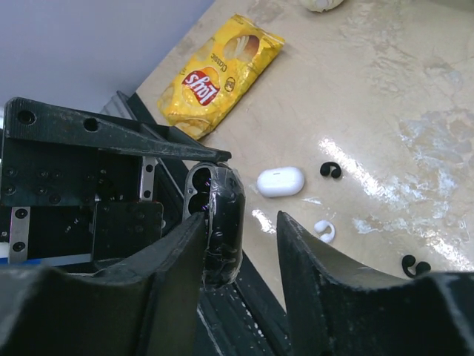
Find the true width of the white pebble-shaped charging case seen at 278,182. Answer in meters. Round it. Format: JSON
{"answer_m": 0.04}
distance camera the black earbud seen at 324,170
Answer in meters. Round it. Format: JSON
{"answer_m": 0.38}
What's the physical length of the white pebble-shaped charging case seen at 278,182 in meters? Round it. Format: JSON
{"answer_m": 0.06}
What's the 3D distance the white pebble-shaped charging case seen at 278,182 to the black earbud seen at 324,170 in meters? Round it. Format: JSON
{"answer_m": 0.06}
